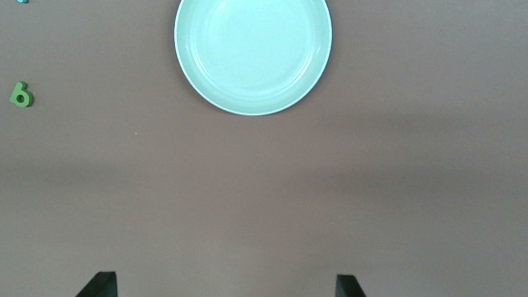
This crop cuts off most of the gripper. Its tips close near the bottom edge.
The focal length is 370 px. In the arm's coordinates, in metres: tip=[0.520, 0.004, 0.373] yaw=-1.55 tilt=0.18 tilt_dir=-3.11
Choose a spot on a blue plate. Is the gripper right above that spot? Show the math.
Blue plate: at (253, 21)
Going straight down, the gripper lands at: (242, 115)
Offset right in the picture ≈ 0.017 m
Offset up in the picture ≈ 0.122 m
Picture right, in the arm's axes = (cos(yaw), sin(yaw)) = (cos(-1.55), sin(-1.55)) = (0.021, -1.000)
Picture up, in the arm's axes = (-sin(yaw), cos(yaw)) = (1.000, 0.021)
Move = offset right × picture right + offset up × picture up = 0.017 × (0.021, -1.000) + 0.122 × (1.000, 0.021) = (0.122, -0.014) m
Goal = tip + move = (0.520, 0.004) + (0.122, -0.014) = (0.642, -0.010) m
Length of the move = √(0.122² + (-0.014)²) = 0.123 m
Lined up (within 0.02 m)? 0.123 ≥ 0.02, so no
